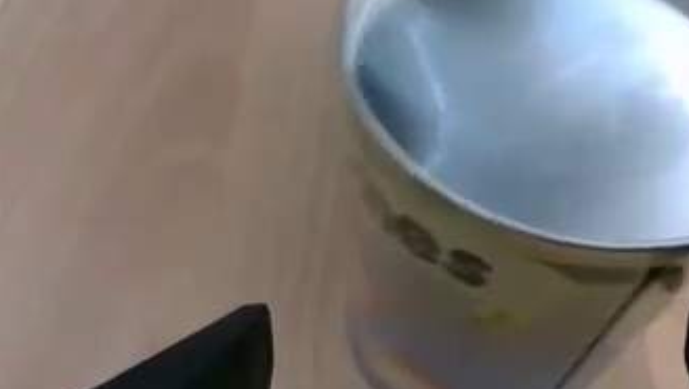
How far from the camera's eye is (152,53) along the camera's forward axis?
0.756ft

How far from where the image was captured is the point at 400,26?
0.102 m

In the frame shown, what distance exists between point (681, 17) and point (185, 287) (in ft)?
0.440

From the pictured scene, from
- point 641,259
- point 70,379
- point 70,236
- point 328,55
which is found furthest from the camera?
point 328,55

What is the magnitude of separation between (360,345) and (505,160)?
0.091 m

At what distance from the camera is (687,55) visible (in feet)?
0.330

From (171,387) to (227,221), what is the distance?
11.9cm

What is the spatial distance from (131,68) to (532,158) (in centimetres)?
16.9

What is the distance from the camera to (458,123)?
0.303ft

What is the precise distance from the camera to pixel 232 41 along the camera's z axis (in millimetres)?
233

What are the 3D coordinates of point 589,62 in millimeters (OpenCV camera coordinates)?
(37, -20, 99)

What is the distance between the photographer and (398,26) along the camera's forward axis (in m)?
0.102

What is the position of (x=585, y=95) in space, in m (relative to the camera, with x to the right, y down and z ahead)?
(0.035, -0.014, 0.096)

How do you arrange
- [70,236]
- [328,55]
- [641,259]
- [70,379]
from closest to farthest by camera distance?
[641,259]
[70,379]
[70,236]
[328,55]

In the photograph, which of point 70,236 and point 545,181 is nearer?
point 545,181

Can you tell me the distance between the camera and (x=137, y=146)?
209 mm

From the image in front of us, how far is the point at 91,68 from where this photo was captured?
0.227 m

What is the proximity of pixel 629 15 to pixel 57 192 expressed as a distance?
0.524ft

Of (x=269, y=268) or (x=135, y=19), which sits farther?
(x=135, y=19)

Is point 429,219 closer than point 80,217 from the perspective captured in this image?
Yes

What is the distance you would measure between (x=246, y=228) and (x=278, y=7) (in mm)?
89

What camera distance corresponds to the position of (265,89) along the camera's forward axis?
8.71 inches

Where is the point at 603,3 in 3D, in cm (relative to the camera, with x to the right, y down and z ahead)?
(4.2, -3.1, 10.6)
